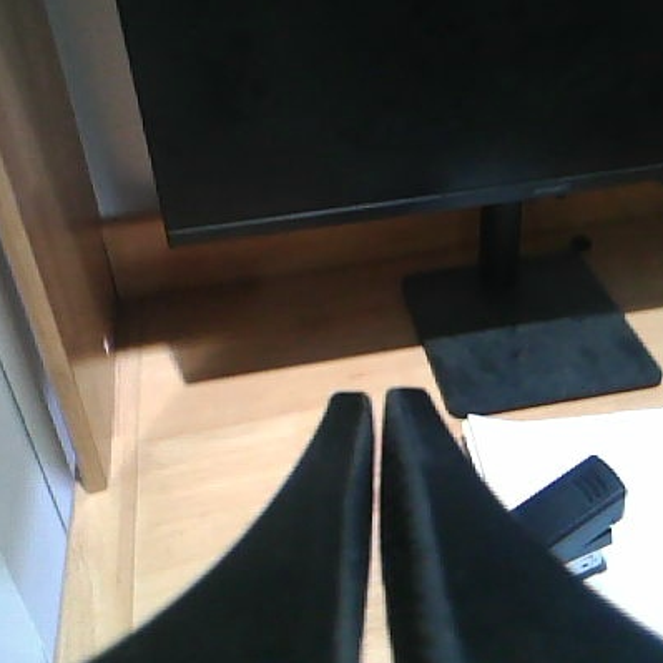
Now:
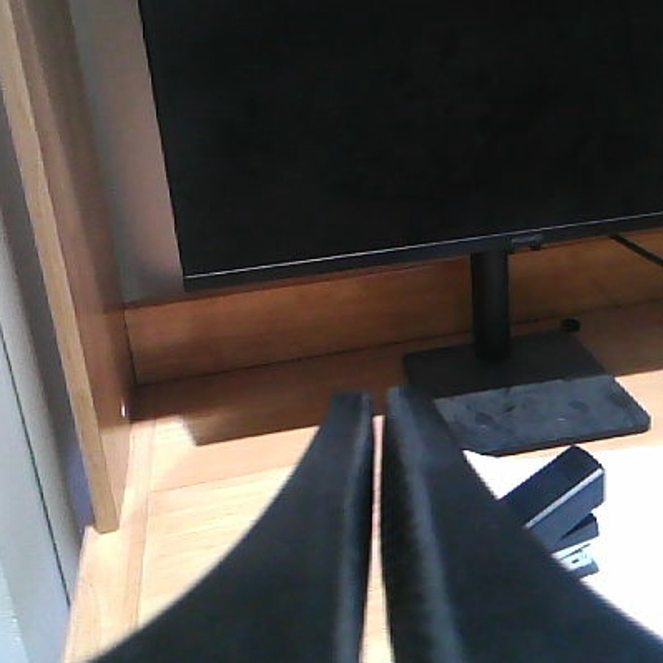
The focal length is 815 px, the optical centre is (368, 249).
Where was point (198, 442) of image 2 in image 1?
[188, 380]
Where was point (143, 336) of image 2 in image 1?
[124, 252]
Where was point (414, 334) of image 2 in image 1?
[415, 251]
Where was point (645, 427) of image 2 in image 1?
[657, 382]
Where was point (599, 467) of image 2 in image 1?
[619, 485]
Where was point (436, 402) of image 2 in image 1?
[437, 343]
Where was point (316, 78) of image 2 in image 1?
[320, 10]
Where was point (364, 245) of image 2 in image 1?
[370, 195]
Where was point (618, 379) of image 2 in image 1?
[630, 318]
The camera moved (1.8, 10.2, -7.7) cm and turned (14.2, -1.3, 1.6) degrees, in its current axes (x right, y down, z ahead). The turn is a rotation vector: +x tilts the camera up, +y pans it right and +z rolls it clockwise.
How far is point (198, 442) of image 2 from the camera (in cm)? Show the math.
Match in image 1: (188, 380)
Lens distortion: small
With the camera's turn undone = (188, 380) rotated by (-14.2, 1.3, -1.6) degrees = (201, 605)
Parallax in y = 605 - 442 = 163 px
Pixels from centre = 605 - 249 = 356 px
Depth = (focal length × move down - pixels from centre × move ahead) / parallax = (815 × 10.2 - 356 × (-7.7)) / 163 = (8313 - (-2741.2)) / 163 = 11054.2 / 163 = 67.8 cm
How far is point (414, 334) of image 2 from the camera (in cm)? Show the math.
Match in image 1: (415, 251)
Lens distortion: small
With the camera's turn undone = (415, 251) rotated by (-14.2, 1.3, -1.6) degrees = (438, 456)
Parallax in y = 456 - 334 = 122 px
Pixels from centre = 456 - 249 = 207 px
Depth = (focal length × move down - pixels from centre × move ahead) / parallax = (815 × 10.2 - 207 × (-7.7)) / 122 = (8313 - (-1593.9)) / 122 = 9906.9 / 122 = 81.2 cm
